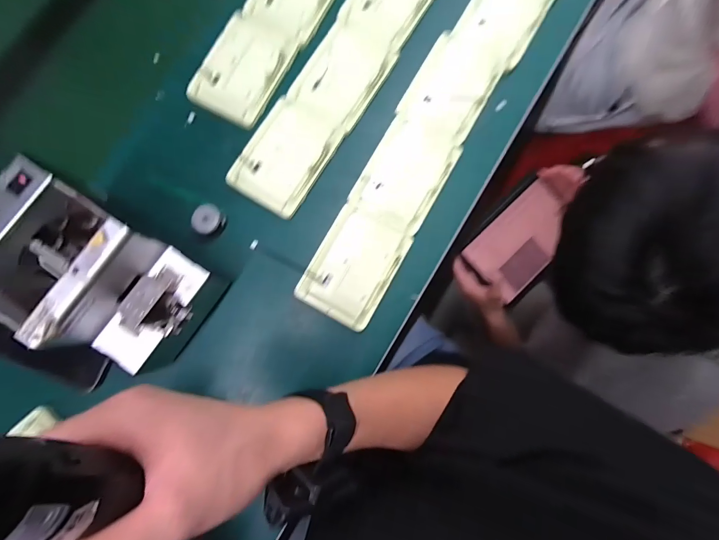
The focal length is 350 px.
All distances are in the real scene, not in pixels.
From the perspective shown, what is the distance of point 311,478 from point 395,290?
23.8cm

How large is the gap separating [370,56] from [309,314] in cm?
35.2

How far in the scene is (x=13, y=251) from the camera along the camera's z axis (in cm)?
31.1

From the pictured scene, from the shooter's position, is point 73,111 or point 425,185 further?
point 73,111

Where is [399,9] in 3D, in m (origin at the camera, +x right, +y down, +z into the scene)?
(0.053, -0.351, 0.475)

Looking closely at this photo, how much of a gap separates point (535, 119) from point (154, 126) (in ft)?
2.684

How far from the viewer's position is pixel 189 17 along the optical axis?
0.612 meters

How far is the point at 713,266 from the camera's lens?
0.299 meters

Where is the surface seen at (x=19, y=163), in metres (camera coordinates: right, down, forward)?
(-0.289, -0.090, 0.293)

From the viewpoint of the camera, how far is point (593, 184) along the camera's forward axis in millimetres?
382

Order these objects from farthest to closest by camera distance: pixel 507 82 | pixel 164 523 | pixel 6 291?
pixel 507 82
pixel 6 291
pixel 164 523

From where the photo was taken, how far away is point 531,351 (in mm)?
650

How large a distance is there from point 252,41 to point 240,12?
6.0cm

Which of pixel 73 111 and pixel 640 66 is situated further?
pixel 640 66

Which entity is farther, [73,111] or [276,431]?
[73,111]

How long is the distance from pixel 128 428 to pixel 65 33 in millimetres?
636

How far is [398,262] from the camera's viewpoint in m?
0.439

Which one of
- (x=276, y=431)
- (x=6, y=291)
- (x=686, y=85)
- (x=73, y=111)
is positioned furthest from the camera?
(x=686, y=85)

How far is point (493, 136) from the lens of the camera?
1.537 ft

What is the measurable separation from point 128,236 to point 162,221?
4.96 inches

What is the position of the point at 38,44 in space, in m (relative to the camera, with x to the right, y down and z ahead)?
(-0.464, -0.327, 0.501)

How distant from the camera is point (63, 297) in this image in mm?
292

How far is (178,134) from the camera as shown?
43.6 centimetres
